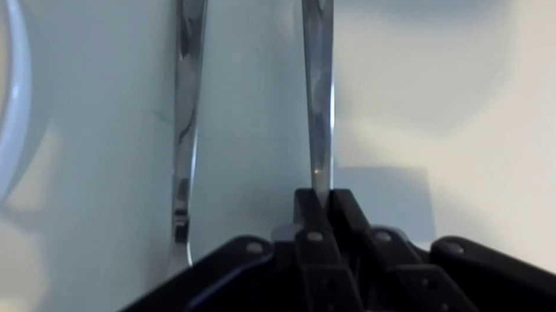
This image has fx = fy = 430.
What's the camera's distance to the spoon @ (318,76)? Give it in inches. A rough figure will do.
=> Roughly 7 in from the viewpoint.
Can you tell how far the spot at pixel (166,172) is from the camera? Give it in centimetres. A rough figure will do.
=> That's 17 cm.
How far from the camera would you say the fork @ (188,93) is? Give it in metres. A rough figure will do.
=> 0.18 m from the camera.
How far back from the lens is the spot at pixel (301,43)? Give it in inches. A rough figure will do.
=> Somewhere near 8 in.
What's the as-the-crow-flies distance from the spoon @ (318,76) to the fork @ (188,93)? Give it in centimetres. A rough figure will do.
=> I get 6 cm.
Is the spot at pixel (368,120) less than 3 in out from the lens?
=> no
